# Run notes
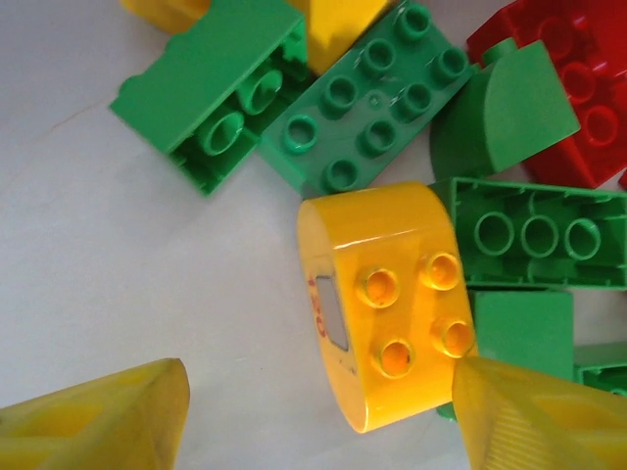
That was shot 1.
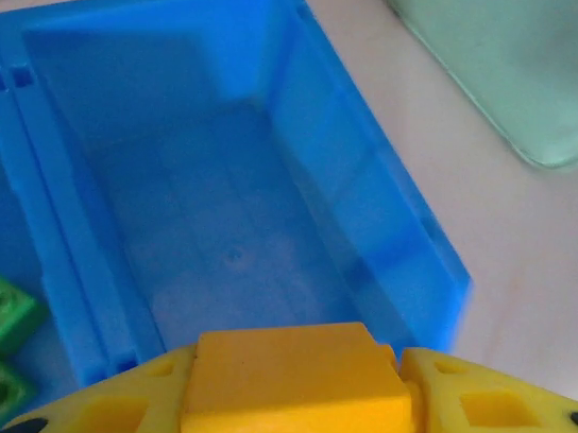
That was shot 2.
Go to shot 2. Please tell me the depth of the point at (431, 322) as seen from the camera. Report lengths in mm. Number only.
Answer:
209
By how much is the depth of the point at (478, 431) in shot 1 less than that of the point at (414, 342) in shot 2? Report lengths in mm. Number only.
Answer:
150
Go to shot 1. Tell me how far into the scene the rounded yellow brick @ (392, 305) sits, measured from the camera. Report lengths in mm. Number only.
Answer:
89
